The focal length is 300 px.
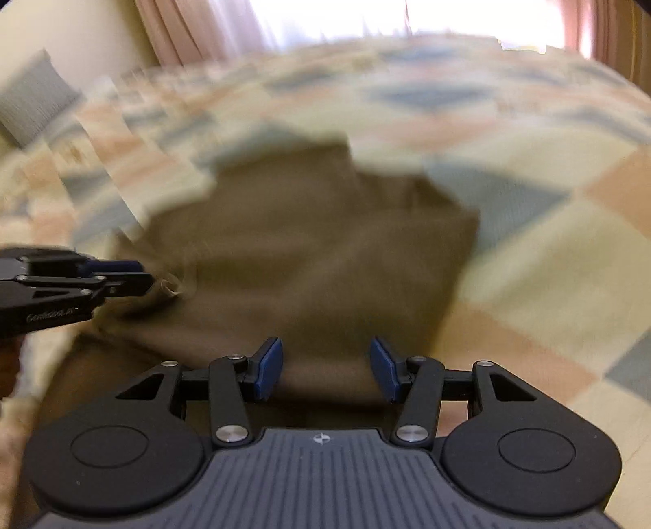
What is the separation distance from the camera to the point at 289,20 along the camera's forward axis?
1.142 m

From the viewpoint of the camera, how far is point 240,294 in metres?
0.219

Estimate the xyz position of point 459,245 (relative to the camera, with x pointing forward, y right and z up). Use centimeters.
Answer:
(19.9, 9.5, 2.3)

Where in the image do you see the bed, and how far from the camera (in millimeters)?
(549, 228), 182 millimeters

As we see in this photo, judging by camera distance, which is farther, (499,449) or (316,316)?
(316,316)

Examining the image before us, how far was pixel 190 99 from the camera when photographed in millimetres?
659

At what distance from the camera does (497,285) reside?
0.184 metres

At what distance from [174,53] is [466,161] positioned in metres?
1.925

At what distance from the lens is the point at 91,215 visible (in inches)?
16.40

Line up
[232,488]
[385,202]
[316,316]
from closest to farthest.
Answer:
[232,488] < [316,316] < [385,202]

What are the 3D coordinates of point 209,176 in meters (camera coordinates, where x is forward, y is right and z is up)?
(0.381, -0.160, 0.140)

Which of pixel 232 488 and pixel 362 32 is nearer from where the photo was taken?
pixel 232 488

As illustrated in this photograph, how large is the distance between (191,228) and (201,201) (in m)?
0.049

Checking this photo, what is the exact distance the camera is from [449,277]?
0.189 meters

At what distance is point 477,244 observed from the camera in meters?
0.201

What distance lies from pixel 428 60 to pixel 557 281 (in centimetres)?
59.7

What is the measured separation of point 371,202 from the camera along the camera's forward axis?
0.245 meters

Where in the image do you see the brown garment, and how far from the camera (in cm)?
(309, 244), 23.1 cm

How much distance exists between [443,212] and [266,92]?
51.4cm
